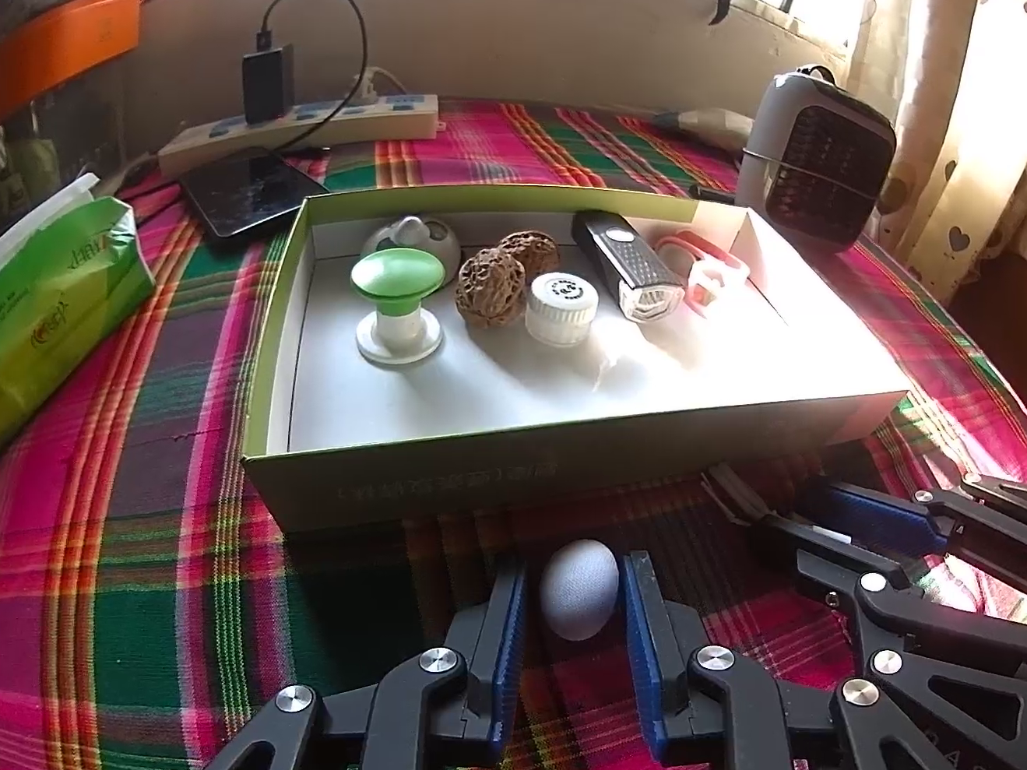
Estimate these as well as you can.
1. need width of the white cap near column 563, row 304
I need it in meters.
0.026 m
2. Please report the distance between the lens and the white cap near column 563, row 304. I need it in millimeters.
173 mm
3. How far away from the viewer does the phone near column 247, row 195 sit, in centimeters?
21.3 cm
